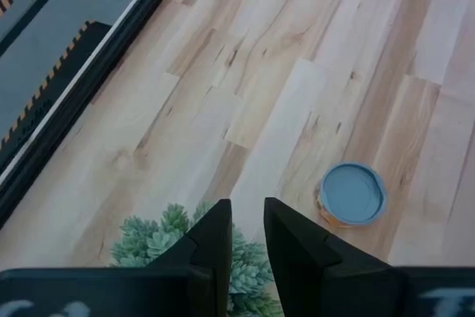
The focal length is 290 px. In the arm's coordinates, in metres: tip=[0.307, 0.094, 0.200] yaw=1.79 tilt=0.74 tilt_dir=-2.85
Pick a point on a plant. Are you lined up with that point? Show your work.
Plant: pixel (149, 237)
Spot straight below the gripper: (245, 243)
Offset right in the picture ≈ -0.069 m
Offset up in the picture ≈ 0.004 m
Picture right, in the arm's axes = (cos(yaw), sin(yaw)) = (cos(1.79), sin(1.79)) = (-0.217, 0.976)
Picture up, in the arm's axes = (-sin(yaw), cos(yaw)) = (-0.976, -0.217)
Move = offset right · picture right + offset up · picture up = -0.069 · (-0.217, 0.976) + 0.004 · (-0.976, -0.217) = (0.011, -0.068) m
New position = tip + move = (0.307, 0.094) + (0.011, -0.068) = (0.318, 0.026) m
Length of the move = √(0.011² + (-0.068)²) = 0.069 m
Lined up (within 0.02 m)? 0.069 ≥ 0.02, so no
